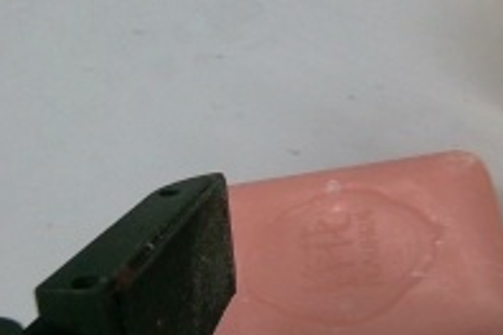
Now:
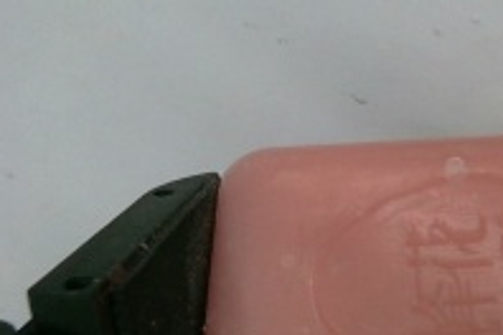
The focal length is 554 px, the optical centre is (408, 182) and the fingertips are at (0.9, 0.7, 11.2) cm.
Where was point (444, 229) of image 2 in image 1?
[324, 225]
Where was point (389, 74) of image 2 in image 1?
[315, 131]
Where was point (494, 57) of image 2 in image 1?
[392, 110]
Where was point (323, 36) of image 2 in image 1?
[268, 109]
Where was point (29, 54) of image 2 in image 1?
[60, 141]
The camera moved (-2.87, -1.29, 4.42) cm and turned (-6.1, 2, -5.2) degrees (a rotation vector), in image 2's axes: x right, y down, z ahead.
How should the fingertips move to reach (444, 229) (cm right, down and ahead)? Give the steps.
Same point in image 1: (324, 225)
Lens distortion: small
Corrected for the turn = (324, 225) rotated by (6.1, -2, 5.2) degrees = (303, 157)
Disparity in x = 303 - 444 = -141 px
Pixels from centre = 303 - 408 = -105 px
Depth = (focal length × move right - pixels from centre × move ahead) / disparity = (554 × (-2.87) - (-105) × 4.42) / (-141) = (-1589.98 - (-464.1)) / (-141) = -1125.88 / (-141) = 8.0 cm
Right of the camera = (x - centre x) × depth / focal length = (444 - 408) × 8.0 / 554 = 0.5 cm
Down from the camera = (y - centre y) × depth / focal length = (229 - 182) × 8.0 / 554 = 0.7 cm
From the fingertips = (right, down, depth) - fingertips = (0.5, 0.7, 8.0) - (0.9, 0.7, 11.2) = (-0.4, 0.0, -3.2) cm
Is that point where the fingertips would close? maybe
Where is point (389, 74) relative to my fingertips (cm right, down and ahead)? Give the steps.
Same point in image 1: (315, 131)
Lens distortion: small
Corrected for the turn = (315, 131) rotated by (6.1, -2, 5.2) degrees = (301, 61)
Disparity in x = 301 - 389 = -88 px
Pixels from centre = 301 - 408 = -107 px
Depth = (focal length × move right - pixels from centre × move ahead) / disparity = (554 × (-2.87) - (-107) × 4.42) / (-88) = (-1589.98 - (-472.94)) / (-88) = -1117.04 / (-88) = 12.7 cm
Right of the camera = (x - centre x) × depth / focal length = (389 - 408) × 12.7 / 554 = -0.4 cm
Down from the camera = (y - centre y) × depth / focal length = (74 - 182) × 12.7 / 554 = -2.5 cm
From the fingertips = (right, down, depth) - fingertips = (-0.4, -2.5, 12.7) - (0.9, 0.7, 11.2) = (-1.3, -3.2, 1.5) cm
Is that point where the fingertips would close? no
